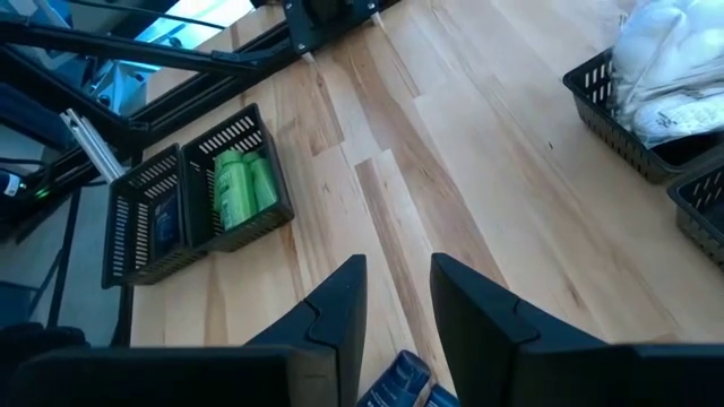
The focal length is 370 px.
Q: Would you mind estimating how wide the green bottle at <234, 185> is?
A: Around 3.7 centimeters, I'd say.
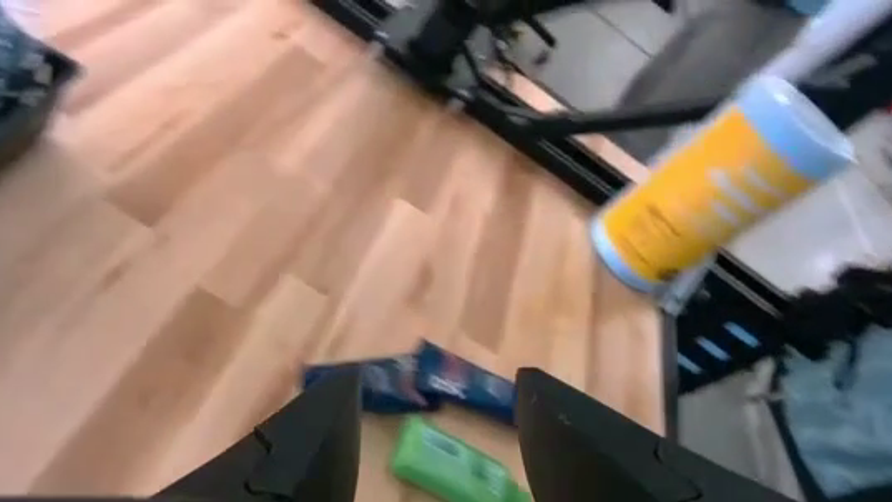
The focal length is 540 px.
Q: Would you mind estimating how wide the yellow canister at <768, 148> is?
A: Around 10.2 centimeters, I'd say.
